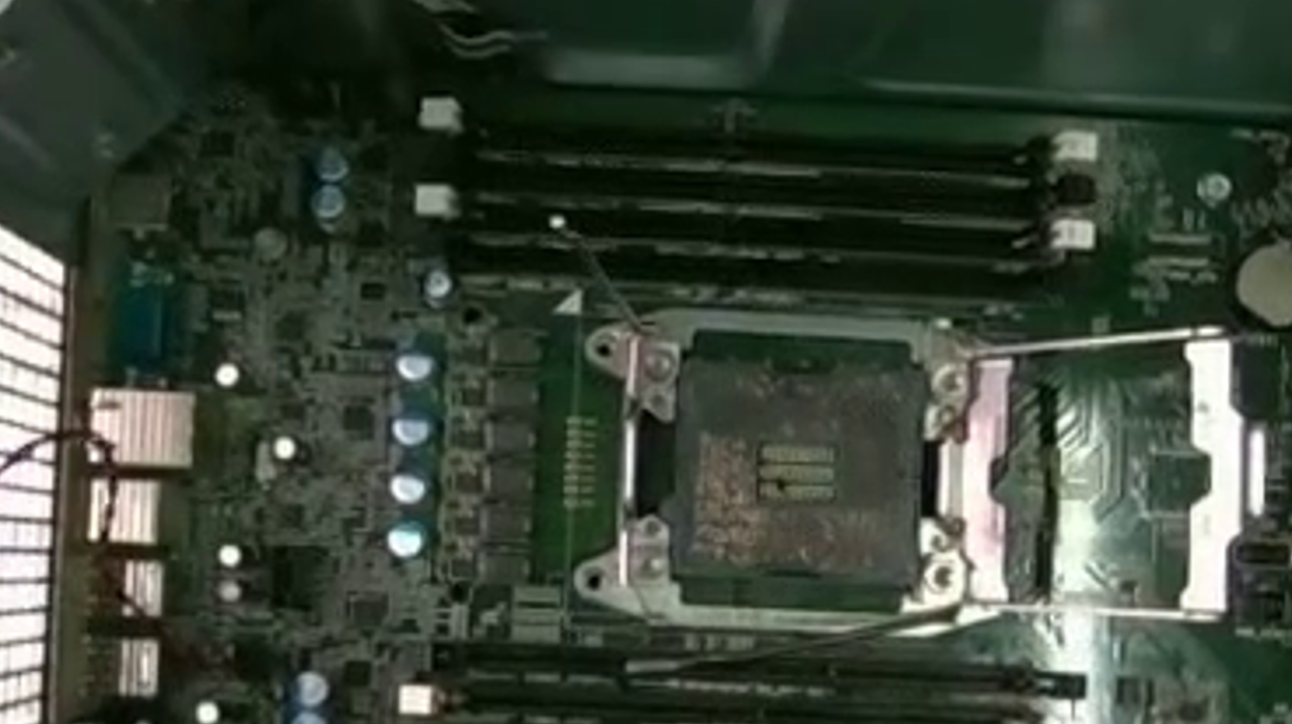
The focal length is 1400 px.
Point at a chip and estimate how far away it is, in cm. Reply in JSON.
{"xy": [800, 449], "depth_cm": 33.2}
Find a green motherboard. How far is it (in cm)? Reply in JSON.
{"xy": [705, 487], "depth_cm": 33.0}
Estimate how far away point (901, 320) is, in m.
0.33
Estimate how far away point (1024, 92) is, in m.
0.33
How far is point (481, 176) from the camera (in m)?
0.33
